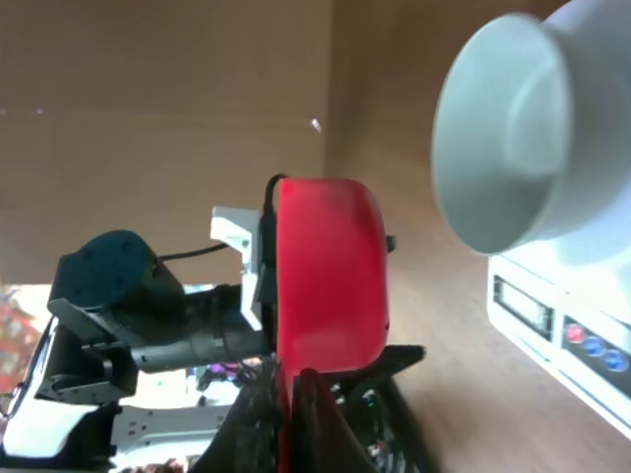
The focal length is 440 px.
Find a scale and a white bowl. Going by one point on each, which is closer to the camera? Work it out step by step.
Scale: at (608, 303), depth ≈ 22.9 cm
White bowl: at (535, 130), depth ≈ 25.4 cm
Comparison: 22.9 < 25.4
Closer: scale
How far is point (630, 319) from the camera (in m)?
0.216
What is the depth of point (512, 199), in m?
0.269
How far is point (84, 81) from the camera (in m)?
0.944
